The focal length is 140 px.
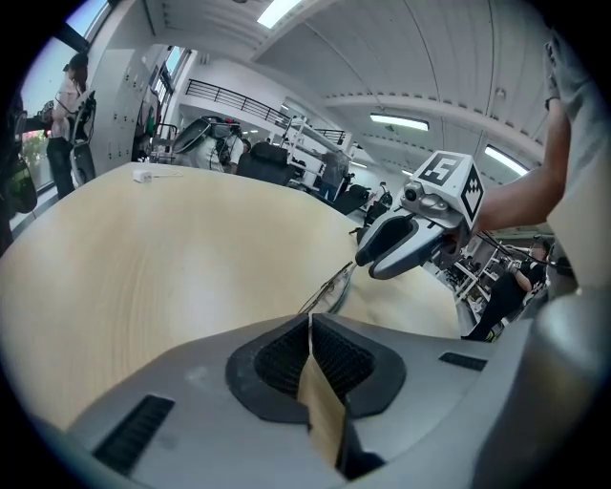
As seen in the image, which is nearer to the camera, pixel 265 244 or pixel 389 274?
pixel 389 274

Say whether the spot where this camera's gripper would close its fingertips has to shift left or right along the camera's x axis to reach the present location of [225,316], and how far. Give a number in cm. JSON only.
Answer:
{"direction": "left", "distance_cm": 8.2}

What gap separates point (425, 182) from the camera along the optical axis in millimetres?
154

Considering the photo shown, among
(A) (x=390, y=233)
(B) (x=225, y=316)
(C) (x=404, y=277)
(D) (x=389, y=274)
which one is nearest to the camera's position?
(B) (x=225, y=316)

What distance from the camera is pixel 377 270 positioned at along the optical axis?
0.506ft

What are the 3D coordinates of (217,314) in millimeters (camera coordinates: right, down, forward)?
(-81, 63, 106)

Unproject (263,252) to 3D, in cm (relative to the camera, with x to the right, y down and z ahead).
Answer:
(-7.0, 1.4, 21.1)

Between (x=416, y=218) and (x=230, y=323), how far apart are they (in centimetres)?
23.9

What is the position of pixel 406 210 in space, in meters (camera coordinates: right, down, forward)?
(0.139, -0.047, 0.183)

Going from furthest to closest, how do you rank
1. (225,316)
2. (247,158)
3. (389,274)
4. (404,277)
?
1. (247,158)
2. (404,277)
3. (389,274)
4. (225,316)

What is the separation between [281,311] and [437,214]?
212mm

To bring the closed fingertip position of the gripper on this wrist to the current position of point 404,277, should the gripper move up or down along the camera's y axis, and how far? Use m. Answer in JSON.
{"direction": "down", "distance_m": 0.041}

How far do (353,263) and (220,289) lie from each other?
0.831 feet

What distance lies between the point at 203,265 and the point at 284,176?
125.9 centimetres

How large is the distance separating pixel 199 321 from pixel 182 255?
8.7 cm

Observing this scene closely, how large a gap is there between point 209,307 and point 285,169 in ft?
4.376

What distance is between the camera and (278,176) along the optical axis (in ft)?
3.989

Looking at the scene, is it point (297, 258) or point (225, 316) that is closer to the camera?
point (225, 316)

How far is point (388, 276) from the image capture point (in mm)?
153

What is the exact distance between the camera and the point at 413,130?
7.685ft

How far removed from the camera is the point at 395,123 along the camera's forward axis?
203.6 cm

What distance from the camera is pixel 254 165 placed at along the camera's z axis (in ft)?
3.774

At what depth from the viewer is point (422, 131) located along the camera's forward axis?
2.189 metres

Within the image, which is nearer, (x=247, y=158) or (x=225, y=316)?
(x=225, y=316)

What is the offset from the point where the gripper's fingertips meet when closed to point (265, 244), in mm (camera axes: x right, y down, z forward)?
(-80, -51, 122)

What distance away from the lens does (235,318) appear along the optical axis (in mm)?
112

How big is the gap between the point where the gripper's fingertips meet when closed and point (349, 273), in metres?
0.162
